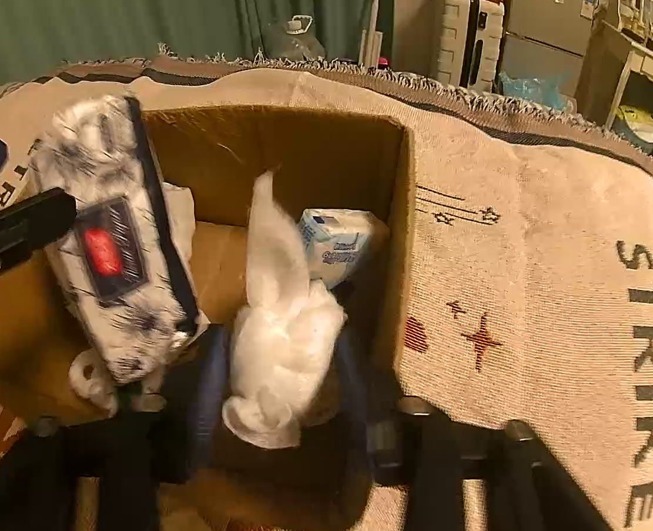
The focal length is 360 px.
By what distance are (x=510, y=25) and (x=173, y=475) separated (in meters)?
1.654

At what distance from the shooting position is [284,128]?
7.52 inches

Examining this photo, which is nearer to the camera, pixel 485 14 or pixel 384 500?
pixel 384 500

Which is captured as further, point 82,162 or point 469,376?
point 469,376

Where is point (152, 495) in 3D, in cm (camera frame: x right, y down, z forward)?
(-3.1, 4.4, 5.2)

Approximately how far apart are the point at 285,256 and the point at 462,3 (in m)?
1.505

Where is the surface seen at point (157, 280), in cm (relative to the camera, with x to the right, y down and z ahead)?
(-6.9, 0.7, 13.9)

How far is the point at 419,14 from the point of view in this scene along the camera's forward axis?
149.0 cm

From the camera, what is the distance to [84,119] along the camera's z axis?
102mm

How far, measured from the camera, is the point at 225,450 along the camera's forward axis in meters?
0.177

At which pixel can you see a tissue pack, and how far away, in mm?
(335, 241), 152 mm

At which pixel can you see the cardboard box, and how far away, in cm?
(283,142), 19.8 cm

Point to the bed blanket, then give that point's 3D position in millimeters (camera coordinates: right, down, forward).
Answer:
(547, 259), at (174, -2, 247)

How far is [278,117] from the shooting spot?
0.186 metres

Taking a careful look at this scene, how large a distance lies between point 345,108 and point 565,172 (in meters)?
0.233

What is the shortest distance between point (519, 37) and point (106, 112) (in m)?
1.617

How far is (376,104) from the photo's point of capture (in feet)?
1.132

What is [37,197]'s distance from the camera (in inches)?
3.46

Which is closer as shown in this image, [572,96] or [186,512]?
[186,512]

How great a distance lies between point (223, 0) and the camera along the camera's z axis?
1.536 meters
